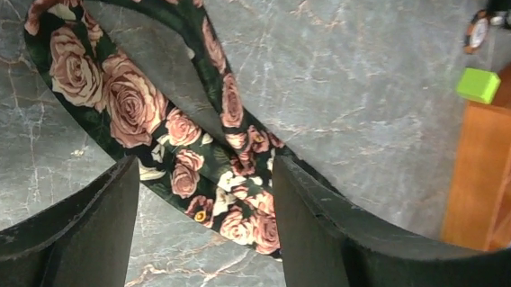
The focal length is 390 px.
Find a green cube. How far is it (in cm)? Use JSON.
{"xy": [478, 84], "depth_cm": 35.8}
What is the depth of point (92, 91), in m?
0.14
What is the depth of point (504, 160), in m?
0.39
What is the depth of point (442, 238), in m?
0.49
